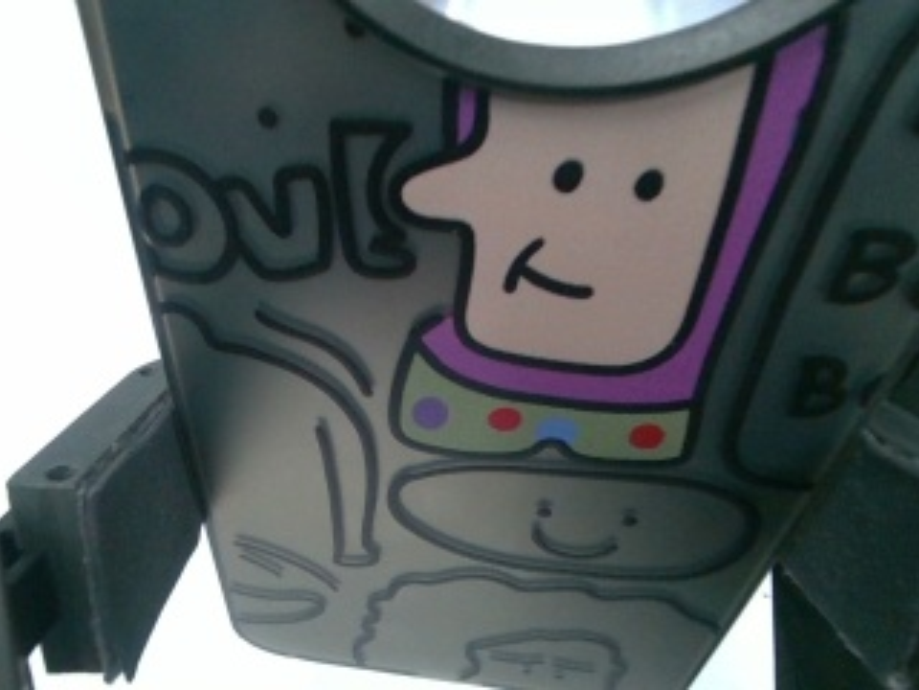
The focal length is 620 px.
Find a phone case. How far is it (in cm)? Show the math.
Location: (552, 280)
Endpoints: (162, 345), (914, 345)
Apparent size = 914 - 162 = 752 px
Physical size: about 7.0 cm
Distance from the camera = focal length * physical size / apparent size = 620 * 7.0 / 752 = 5.8 cm
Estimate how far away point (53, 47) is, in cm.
24.3
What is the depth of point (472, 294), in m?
0.057
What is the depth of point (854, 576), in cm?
6.7
